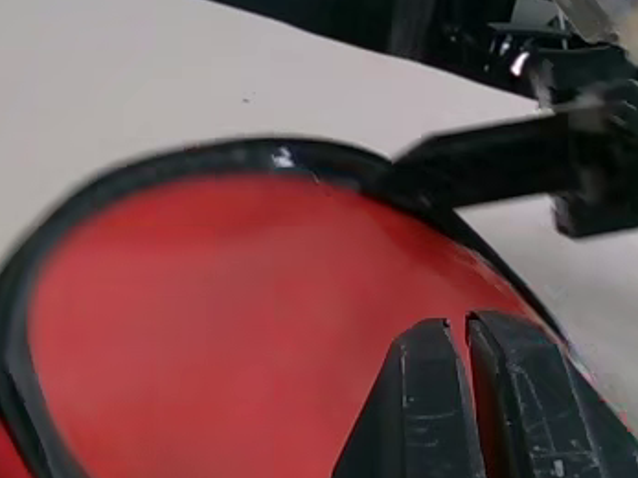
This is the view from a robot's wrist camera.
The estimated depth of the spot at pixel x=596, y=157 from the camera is 24 cm.
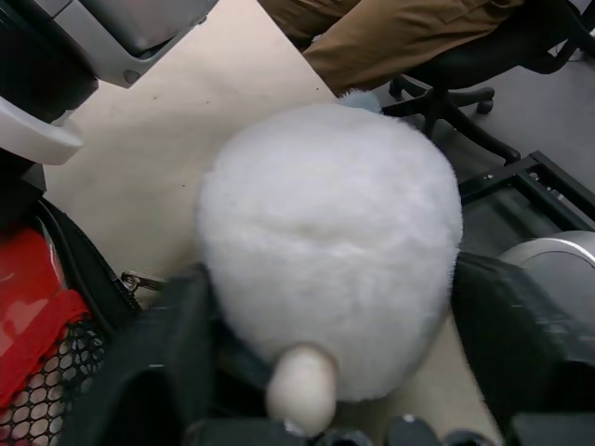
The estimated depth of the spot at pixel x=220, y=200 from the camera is 8 cm.
